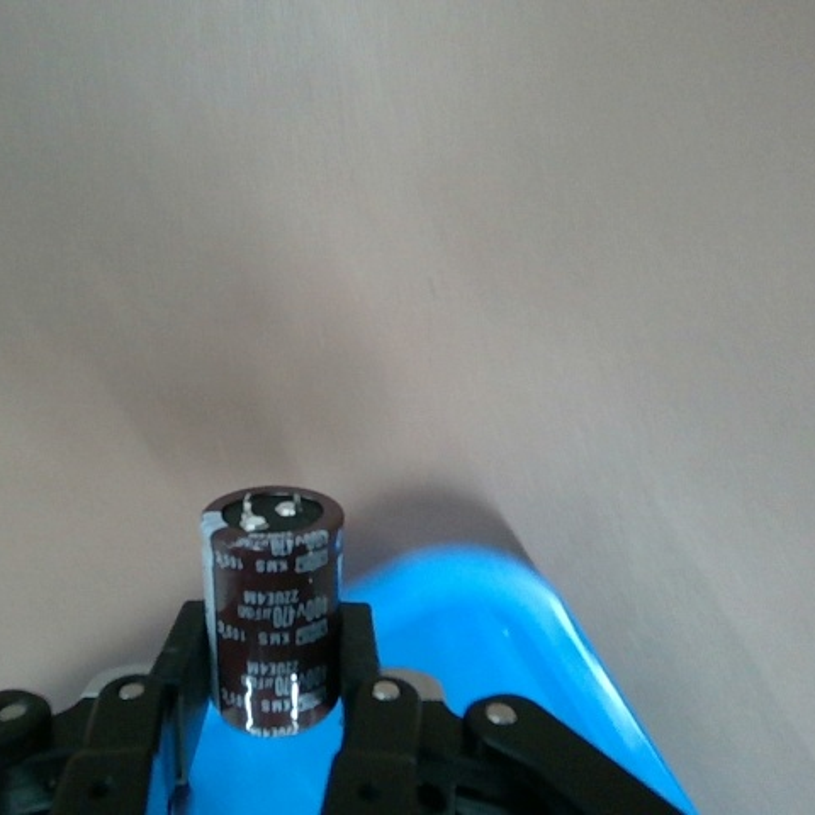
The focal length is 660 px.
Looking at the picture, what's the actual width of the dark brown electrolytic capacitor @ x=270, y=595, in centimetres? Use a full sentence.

The dark brown electrolytic capacitor @ x=270, y=595 measures 2.8 centimetres across.

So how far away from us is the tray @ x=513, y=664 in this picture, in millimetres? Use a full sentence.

The tray @ x=513, y=664 sits 231 millimetres from the camera.

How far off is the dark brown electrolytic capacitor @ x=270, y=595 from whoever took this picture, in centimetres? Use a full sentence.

The dark brown electrolytic capacitor @ x=270, y=595 lies at roughly 13.1 centimetres from the camera.

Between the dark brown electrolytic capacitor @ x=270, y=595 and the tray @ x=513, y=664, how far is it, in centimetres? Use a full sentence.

A straight line from the tray @ x=513, y=664 to the dark brown electrolytic capacitor @ x=270, y=595 would be 13.7 centimetres long.

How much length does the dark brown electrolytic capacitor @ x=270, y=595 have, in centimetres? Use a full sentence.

Measured along its longest side, the dark brown electrolytic capacitor @ x=270, y=595 is about 5.3 centimetres.

